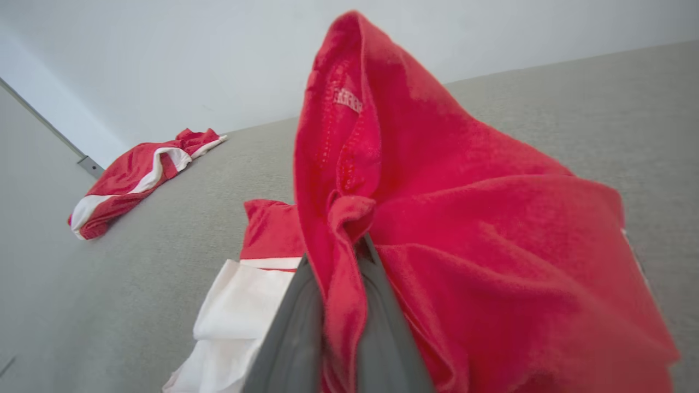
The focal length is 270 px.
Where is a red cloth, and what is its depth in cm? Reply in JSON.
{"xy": [154, 161], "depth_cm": 45.2}
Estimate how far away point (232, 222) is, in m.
0.291
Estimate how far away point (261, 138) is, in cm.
44.1
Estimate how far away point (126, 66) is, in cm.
74.6
